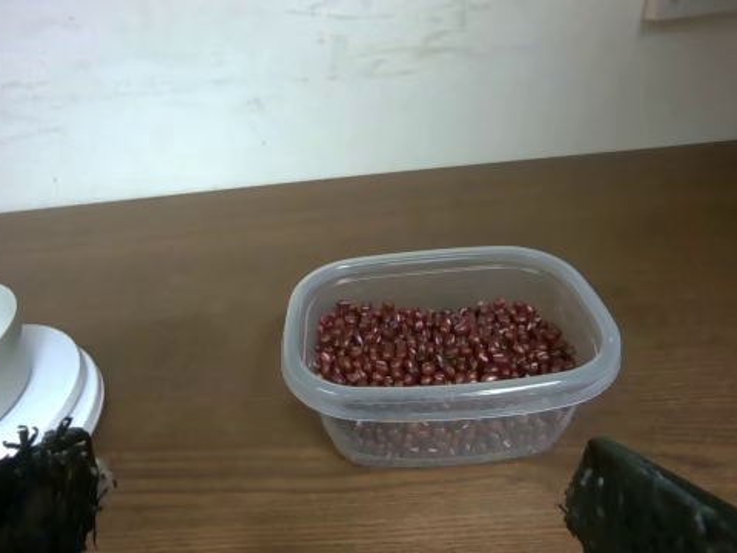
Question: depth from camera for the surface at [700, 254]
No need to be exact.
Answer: 42 cm

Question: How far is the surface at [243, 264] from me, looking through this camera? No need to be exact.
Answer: 45 cm

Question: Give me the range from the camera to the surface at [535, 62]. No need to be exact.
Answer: 55 cm

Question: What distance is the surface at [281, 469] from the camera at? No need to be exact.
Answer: 27 cm

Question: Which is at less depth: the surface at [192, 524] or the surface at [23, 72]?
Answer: the surface at [192, 524]

